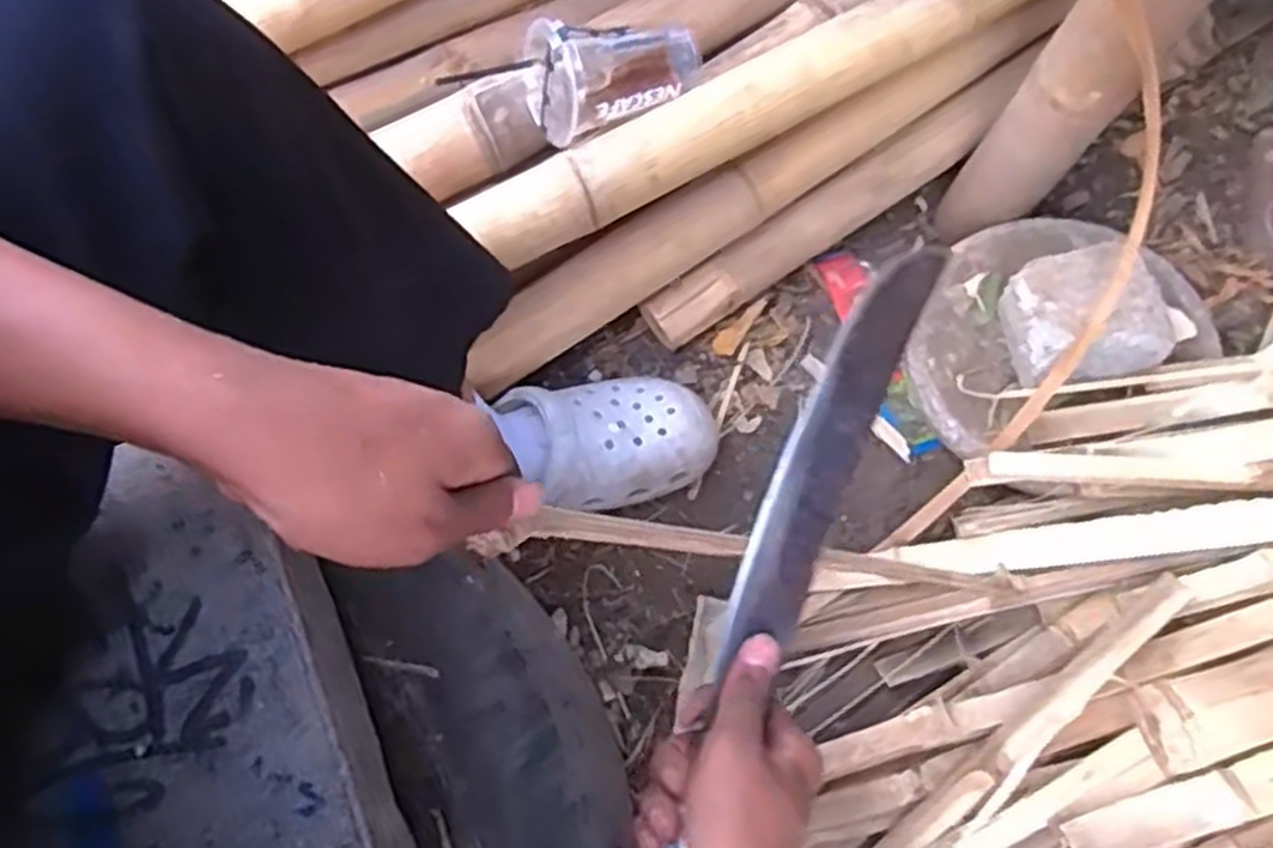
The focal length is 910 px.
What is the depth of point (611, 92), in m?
0.68
